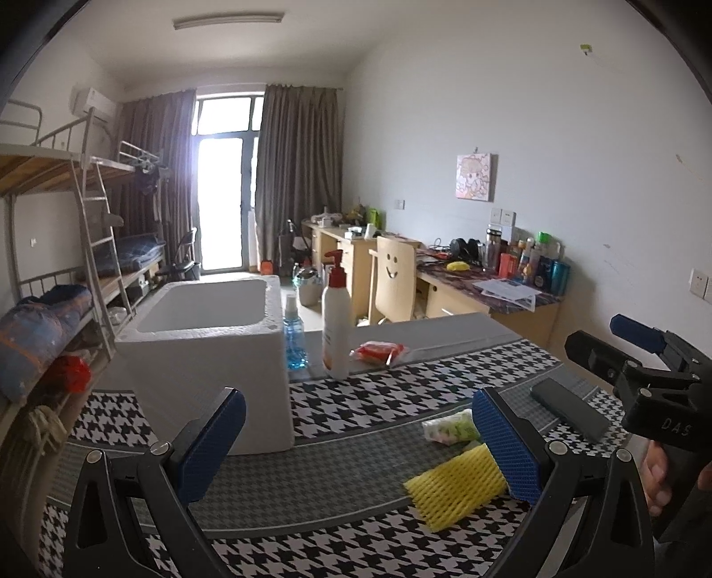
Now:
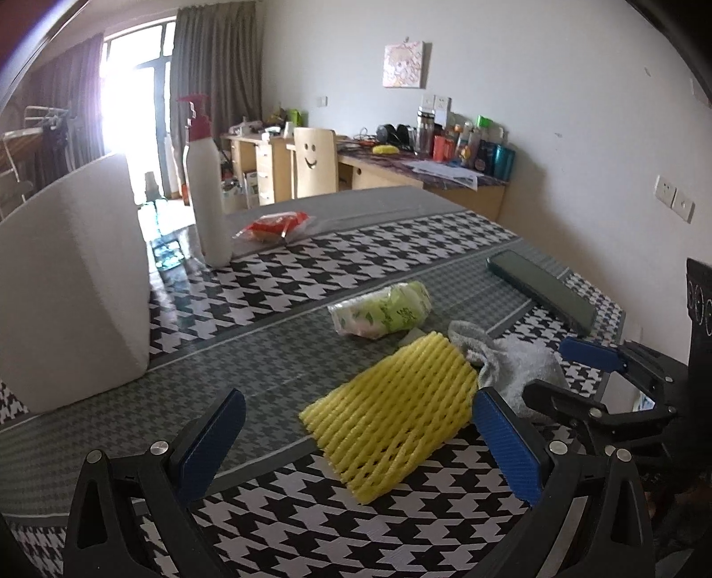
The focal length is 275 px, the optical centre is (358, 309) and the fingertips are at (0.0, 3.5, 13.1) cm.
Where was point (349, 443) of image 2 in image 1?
[432, 500]
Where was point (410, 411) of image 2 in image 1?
[466, 486]
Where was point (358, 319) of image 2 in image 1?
[440, 432]
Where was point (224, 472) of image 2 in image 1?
[354, 512]
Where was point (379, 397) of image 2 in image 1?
[450, 477]
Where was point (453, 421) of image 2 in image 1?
[489, 493]
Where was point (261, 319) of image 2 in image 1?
[376, 424]
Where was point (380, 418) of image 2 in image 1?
[449, 488]
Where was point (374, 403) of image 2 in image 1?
[447, 480]
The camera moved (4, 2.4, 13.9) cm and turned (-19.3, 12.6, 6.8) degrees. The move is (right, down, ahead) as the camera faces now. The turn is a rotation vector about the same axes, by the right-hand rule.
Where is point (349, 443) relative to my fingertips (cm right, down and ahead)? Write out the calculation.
Same point in image 1: (432, 500)
Lens distortion: too large to triangulate
Depth ≈ 13.5 cm
Right of the camera ≈ -0.5 cm
Down from the camera ≈ 7.2 cm
Offset = (right, down, depth) − fingertips = (-0.5, 7.2, 13.5) − (0.0, 3.5, 13.1) = (-0.5, 3.7, 0.4) cm
Between the fingers? no
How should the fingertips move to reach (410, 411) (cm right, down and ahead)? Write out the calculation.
Same point in image 1: (466, 486)
Lens distortion: too large to triangulate
Depth ≈ 15.0 cm
Right of the camera ≈ 3.0 cm
Down from the camera ≈ 6.0 cm
Offset = (right, down, depth) − fingertips = (3.0, 6.0, 15.0) − (0.0, 3.5, 13.1) = (3.0, 2.5, 1.9) cm
Between the fingers? no
